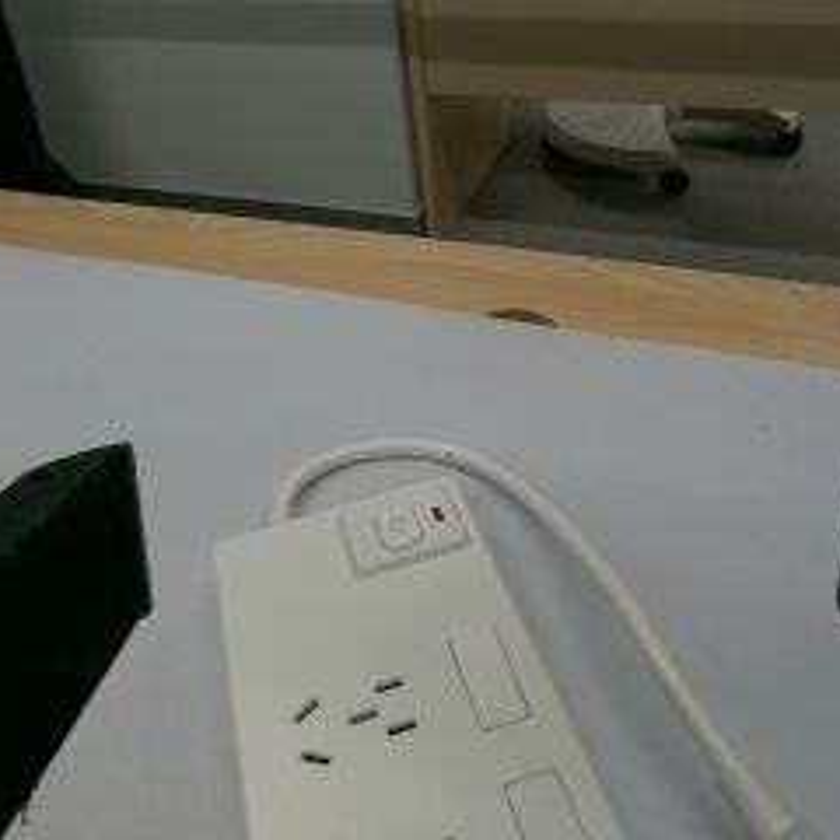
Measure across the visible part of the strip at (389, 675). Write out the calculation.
Real size ≈ 8.5 cm
Edge pixels: (233, 695), (536, 657)
Size in the image = sqrt((536 - 233)^2 + (695 - 657)^2) = 305 px
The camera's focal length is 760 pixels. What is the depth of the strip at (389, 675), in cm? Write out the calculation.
Distance = focal length * real size / size in the image = 760 * 8.5 / 305 = 21.2 cm
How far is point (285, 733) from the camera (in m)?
0.202
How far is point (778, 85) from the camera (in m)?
1.165
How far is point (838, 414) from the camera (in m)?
0.301
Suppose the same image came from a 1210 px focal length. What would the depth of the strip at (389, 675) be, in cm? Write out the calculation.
Distance = focal length * real size / size in the image = 1210 * 8.5 / 305 = 33.7 cm
